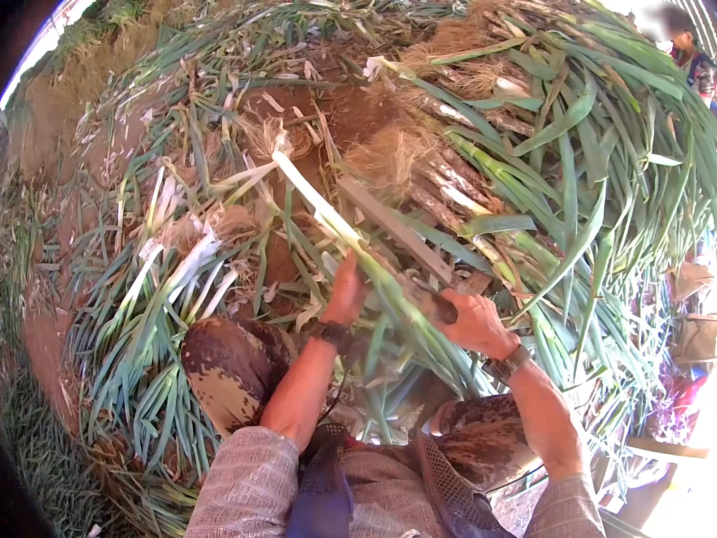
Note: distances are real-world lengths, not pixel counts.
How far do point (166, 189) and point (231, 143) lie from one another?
11.39 inches

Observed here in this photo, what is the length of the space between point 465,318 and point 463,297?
1.40 inches

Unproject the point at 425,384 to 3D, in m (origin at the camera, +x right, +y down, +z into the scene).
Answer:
(0.209, 0.371, 0.807)

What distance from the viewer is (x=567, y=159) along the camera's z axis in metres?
0.36

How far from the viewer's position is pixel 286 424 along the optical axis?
34.0 centimetres

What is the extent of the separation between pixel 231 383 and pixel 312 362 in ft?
0.45

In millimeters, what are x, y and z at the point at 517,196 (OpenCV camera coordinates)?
(315, -148, 471)

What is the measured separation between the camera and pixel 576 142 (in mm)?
387

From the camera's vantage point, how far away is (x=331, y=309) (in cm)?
47.8

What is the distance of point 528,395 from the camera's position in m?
0.31

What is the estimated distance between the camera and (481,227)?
47.7 centimetres

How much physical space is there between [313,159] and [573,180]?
806mm

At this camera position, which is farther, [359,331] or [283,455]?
[359,331]

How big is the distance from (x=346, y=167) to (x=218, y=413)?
0.52 m

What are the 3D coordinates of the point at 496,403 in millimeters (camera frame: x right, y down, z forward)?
(263, 262, 439)

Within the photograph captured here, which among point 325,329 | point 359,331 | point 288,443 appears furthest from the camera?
point 359,331

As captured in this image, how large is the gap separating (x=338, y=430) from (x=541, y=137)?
0.65 meters

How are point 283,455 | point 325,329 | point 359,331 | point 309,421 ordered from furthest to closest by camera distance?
point 359,331, point 325,329, point 309,421, point 283,455

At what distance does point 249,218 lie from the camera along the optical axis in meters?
0.82

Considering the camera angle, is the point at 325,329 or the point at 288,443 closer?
the point at 288,443

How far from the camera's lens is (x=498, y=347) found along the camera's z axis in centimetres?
36.5

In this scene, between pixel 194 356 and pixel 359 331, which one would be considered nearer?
pixel 194 356

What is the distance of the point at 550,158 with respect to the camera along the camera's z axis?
1.569 feet
